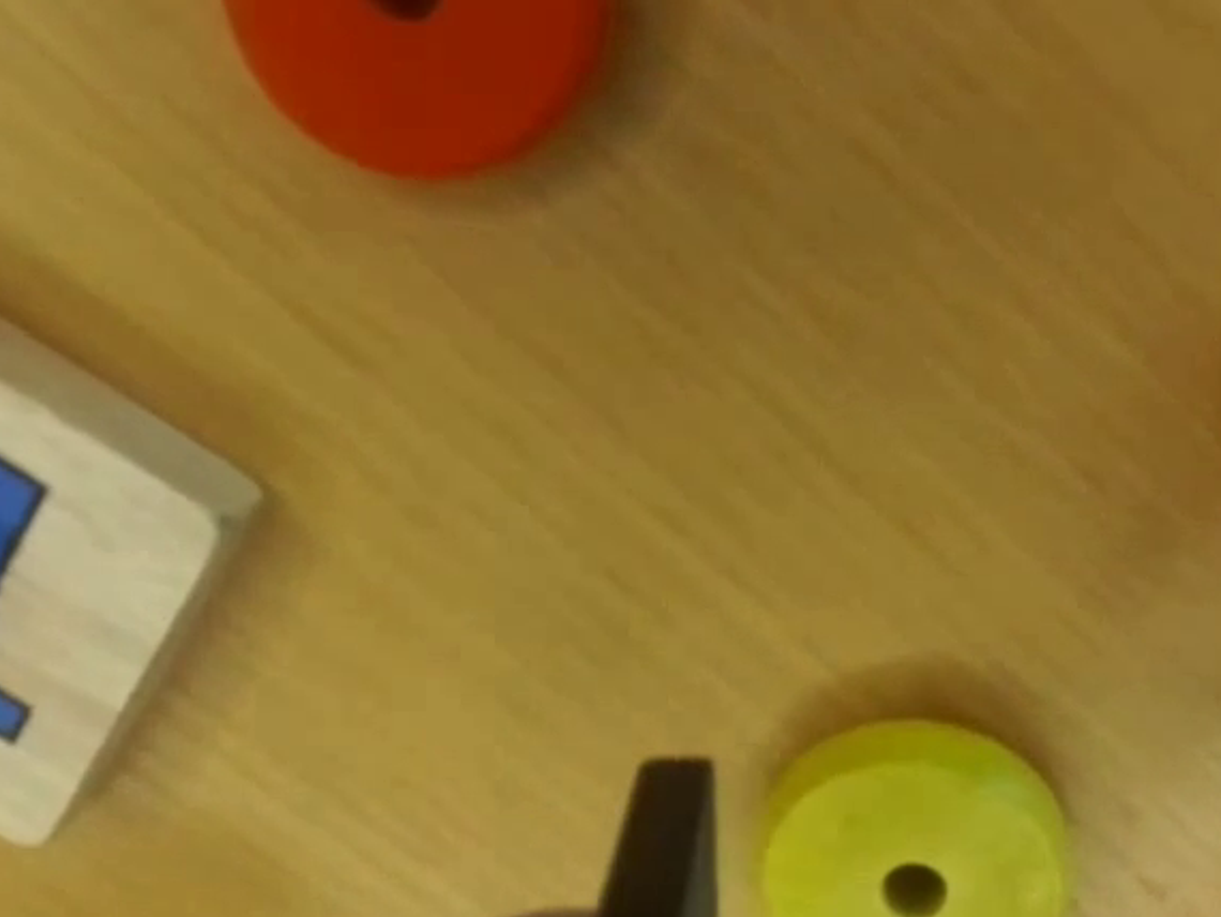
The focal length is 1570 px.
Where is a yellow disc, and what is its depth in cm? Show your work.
Position in the image: (917, 819)
Edges: (763, 866), (1065, 866)
Apparent size = 1065 - 763 = 302 px
Physical size ~ 3.5 cm
Distance = focal length * physical size / apparent size = 1570 * 3.5 / 302 = 18.2 cm
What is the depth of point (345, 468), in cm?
17.7
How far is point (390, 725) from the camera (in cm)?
19.1
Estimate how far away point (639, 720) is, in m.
0.188
